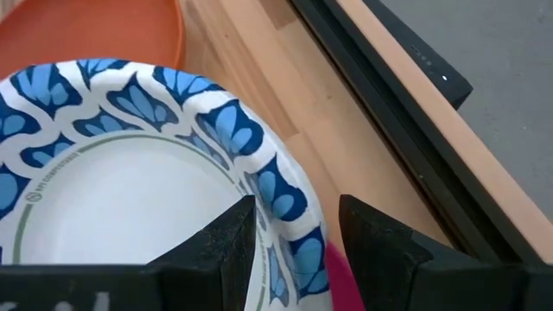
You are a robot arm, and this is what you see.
Operator: Suppose a robot drags the orange plate near 54,30 a little to the left. Relative to the image, is that away from the centre or toward the centre?
Robot: away from the centre
Operator: If this photo were rotated 90 degrees clockwise, would the orange plate near 54,30 end up nearer the bottom or top?
Robot: top
Operator: Which half of a non-mirrored copy of this photo contains the part of the blue-and-white patterned round plate near 135,147, right or left?
Robot: left
Operator: If arms enter from the left and right edges of the photo and the nearer arm always does the grasp, should the right arm take the blue-and-white patterned round plate near 135,147?
Robot: no
